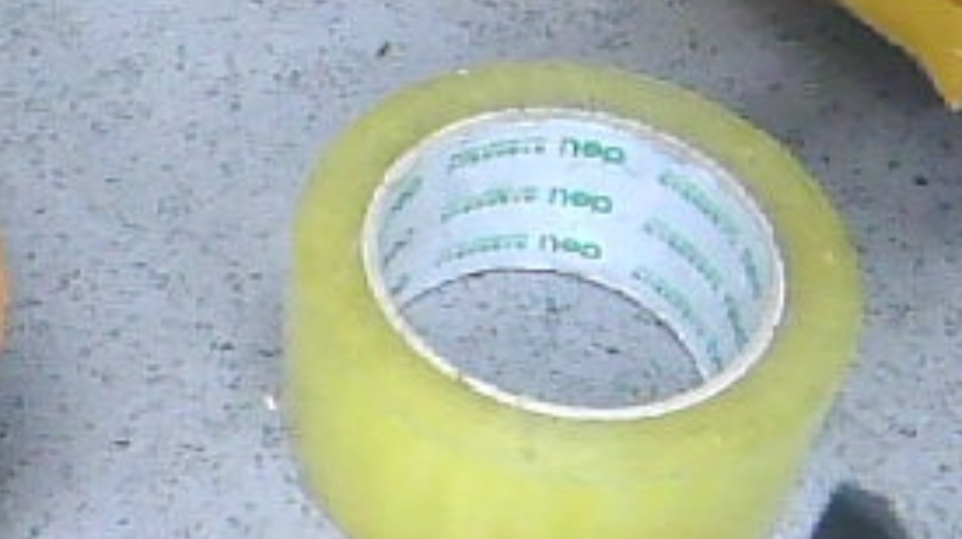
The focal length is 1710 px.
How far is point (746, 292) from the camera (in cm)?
34.8
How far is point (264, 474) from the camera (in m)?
0.353
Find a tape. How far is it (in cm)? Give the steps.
Pixel: (519, 505)
Edges: (288, 343), (855, 343)
Size in the image = 855 - 288 = 567 px
Physical size ≈ 10.6 cm
Distance from the camera = focal length · physical size / size in the image = 1710 · 10.6 / 567 = 32.0 cm
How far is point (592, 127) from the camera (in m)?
0.360
